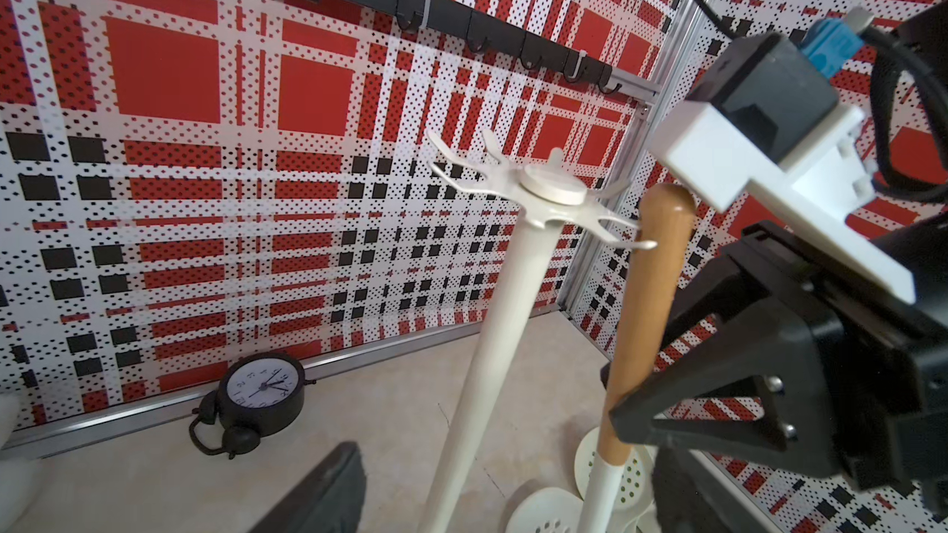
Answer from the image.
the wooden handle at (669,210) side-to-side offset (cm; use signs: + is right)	+5.6
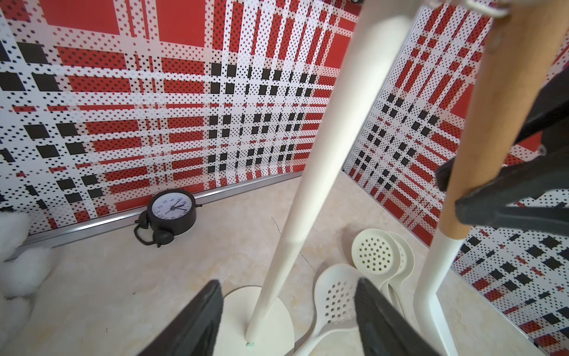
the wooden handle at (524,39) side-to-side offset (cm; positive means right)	+8.0
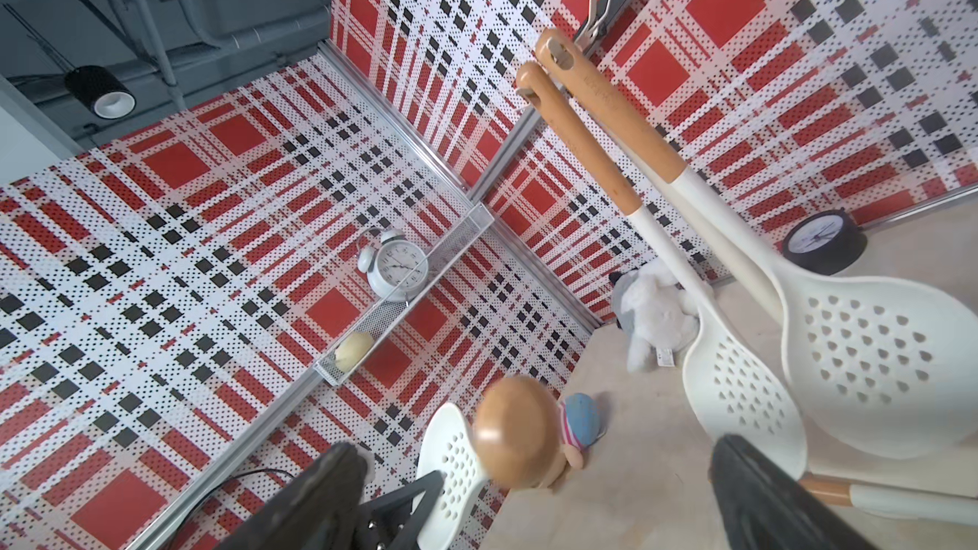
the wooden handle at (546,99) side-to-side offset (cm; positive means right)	+0.7
